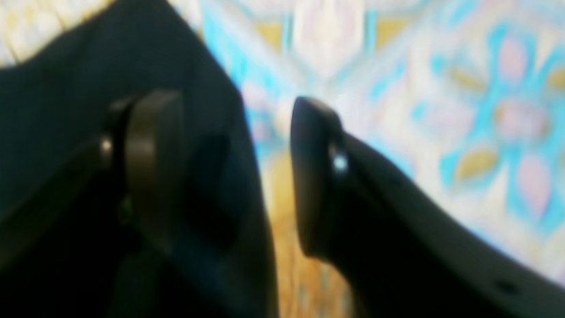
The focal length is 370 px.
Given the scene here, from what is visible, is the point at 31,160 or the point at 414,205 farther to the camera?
the point at 31,160

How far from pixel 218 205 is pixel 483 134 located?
0.090 metres

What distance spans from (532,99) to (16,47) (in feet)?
0.726

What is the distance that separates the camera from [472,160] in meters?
0.131

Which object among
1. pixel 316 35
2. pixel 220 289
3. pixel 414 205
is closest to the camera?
pixel 414 205

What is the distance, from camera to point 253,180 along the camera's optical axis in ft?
0.405

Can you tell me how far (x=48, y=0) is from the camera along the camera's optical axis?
0.178 m

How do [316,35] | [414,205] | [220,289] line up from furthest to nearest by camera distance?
[316,35] > [220,289] > [414,205]

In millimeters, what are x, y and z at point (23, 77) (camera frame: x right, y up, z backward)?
(-124, 39, -162)

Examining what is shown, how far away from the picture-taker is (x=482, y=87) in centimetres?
13.9

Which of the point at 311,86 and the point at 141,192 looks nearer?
the point at 141,192

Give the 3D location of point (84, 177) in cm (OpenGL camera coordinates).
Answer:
(-4.4, -0.4, -7.7)

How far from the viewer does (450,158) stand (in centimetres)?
13.1

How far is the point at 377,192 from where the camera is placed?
0.258ft

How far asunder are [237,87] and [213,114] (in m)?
0.017

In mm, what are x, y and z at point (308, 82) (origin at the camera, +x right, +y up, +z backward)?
(10, 30, -147)

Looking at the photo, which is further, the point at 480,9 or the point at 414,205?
the point at 480,9

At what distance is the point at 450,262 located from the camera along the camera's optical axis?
62 mm

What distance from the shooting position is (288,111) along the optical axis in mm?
143

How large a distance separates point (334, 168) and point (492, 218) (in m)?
0.065

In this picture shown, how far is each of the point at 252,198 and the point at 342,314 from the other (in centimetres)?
4.4

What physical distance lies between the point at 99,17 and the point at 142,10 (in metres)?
0.023

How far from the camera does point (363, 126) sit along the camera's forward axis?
138 millimetres
